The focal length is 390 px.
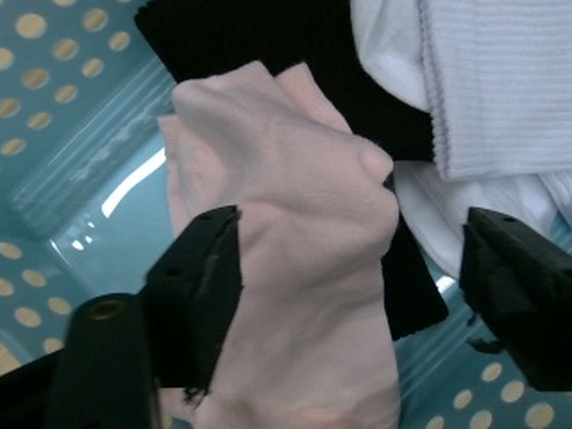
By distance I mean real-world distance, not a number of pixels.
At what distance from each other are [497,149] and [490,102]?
0.057 ft

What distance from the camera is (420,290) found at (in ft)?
0.510

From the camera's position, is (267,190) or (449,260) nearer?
(267,190)

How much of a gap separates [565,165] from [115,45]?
0.182 m

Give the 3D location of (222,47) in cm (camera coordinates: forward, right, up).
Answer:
(14.5, -2.3, 6.2)

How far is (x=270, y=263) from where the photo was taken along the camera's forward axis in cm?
10.1

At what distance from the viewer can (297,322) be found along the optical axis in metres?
0.128

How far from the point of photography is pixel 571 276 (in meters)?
0.065

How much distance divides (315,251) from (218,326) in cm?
3.6

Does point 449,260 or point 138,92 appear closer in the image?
point 449,260

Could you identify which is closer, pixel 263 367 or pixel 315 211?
pixel 315 211

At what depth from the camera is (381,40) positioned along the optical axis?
0.449ft

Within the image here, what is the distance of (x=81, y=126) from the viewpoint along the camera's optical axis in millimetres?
175

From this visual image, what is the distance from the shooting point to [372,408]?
15.5 centimetres

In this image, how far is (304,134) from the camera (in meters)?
0.096

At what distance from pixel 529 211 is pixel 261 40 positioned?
12.8 centimetres

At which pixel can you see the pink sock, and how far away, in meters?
(297,269), 0.100 meters

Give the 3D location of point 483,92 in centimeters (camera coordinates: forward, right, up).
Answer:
(13.6, 7.2, 4.5)
